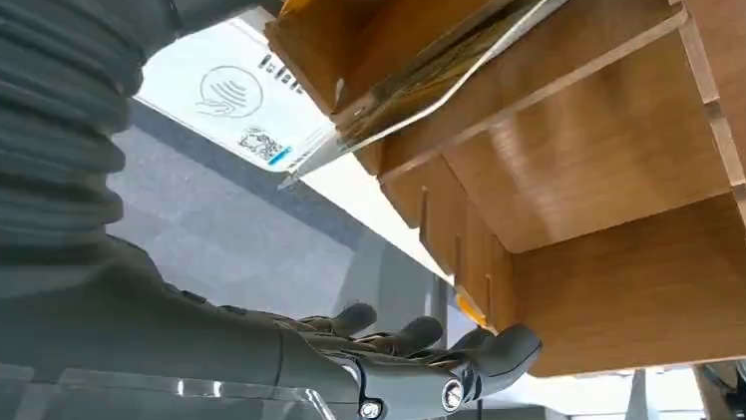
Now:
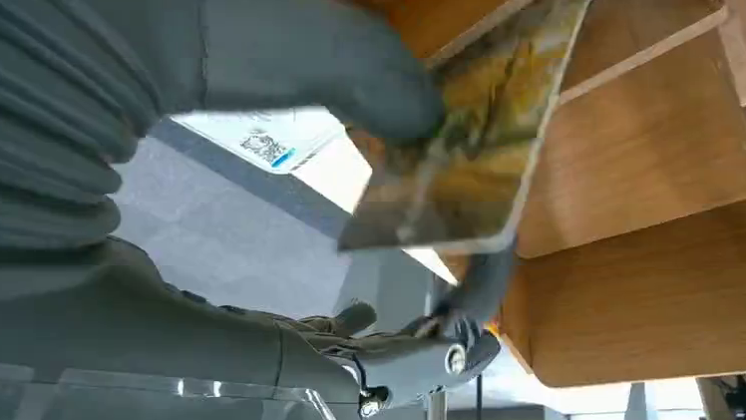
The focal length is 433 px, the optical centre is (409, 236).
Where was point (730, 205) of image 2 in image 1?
[707, 200]
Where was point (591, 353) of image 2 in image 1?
[575, 343]
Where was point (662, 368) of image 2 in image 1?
[645, 357]
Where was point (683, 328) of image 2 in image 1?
[661, 318]
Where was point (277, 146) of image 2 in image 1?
[274, 144]
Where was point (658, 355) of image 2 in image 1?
[637, 344]
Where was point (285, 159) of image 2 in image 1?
[282, 157]
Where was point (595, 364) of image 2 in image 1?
[578, 354]
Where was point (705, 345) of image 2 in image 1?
[681, 334]
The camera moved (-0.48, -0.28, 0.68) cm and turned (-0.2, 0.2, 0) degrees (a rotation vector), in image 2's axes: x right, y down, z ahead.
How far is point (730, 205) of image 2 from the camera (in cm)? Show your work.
Same point in image 1: (707, 200)
Lens distortion: small
Without the rotation = (707, 200) rotated by (0.2, -0.2, 0) degrees = (705, 199)
Parallax in x = 705 - 730 = -25 px
Pixels from centre = 705 - 409 = 296 px
Depth = (focal length * move right - pixels from centre * move ahead) / parallax = (433 * (-0.48) - 296 * 0.68) / (-25) = (-207.84 - 201.28) / (-25) = -409.12 / (-25) = 16.4 cm
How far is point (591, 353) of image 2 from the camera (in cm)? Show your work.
Same point in image 1: (575, 343)
Lens distortion: small
Without the rotation = (575, 343) rotated by (0.2, -0.2, 0) degrees = (573, 341)
Parallax in x = 573 - 591 = -18 px
Pixels from centre = 573 - 409 = 164 px
Depth = (focal length * move right - pixels from centre * move ahead) / parallax = (433 * (-0.48) - 164 * 0.68) / (-18) = (-207.84 - 111.52) / (-18) = -319.36 / (-18) = 17.7 cm
